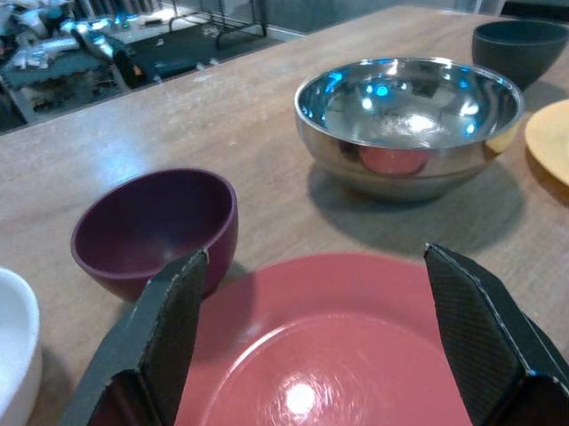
Operator: Tell me how far into the scene the spot at (362, 381) sits, measured from the camera.
Robot: 7.4 in
Operator: What's the depth to the spot at (112, 169)?
Robot: 15.4 in
Operator: In terms of depth, which comes first from the camera: the spot at (547, 55) or the spot at (52, 349)?
Robot: the spot at (52, 349)
Operator: The spot at (192, 210) or the spot at (525, 295): which one is nearer the camera?
Robot: the spot at (525, 295)
